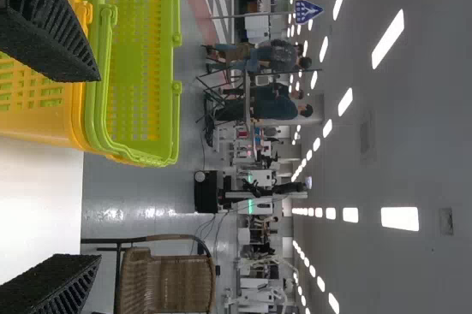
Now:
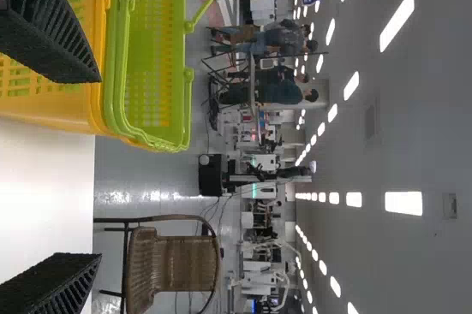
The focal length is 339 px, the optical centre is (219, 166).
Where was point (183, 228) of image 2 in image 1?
[178, 247]
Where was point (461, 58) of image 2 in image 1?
[451, 75]
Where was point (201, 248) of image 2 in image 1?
[196, 268]
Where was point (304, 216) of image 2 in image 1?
[301, 232]
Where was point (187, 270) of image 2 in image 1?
[181, 291]
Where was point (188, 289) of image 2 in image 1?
[183, 311]
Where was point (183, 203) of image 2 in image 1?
[179, 220]
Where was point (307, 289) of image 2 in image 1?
[305, 306]
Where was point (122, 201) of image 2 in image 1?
[115, 220]
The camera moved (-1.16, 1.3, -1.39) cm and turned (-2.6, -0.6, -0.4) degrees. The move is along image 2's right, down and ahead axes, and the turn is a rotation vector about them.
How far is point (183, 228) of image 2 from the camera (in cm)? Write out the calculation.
In image 1: (178, 247)
Lens distortion: small
Corrected for the turn = (178, 247) rotated by (2.6, 0.6, 0.4) degrees = (181, 231)
Disparity in y = 231 − 228 = 3 px, too small to triangulate
Estimated depth ≈ 388.3 cm
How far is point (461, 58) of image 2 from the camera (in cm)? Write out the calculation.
In image 1: (451, 75)
Lens distortion: small
Corrected for the turn = (451, 75) rotated by (2.6, 0.6, 0.4) degrees = (460, 59)
Disparity in x = 460 − 461 = -1 px, too small to triangulate
Estimated depth ≈ 302.1 cm
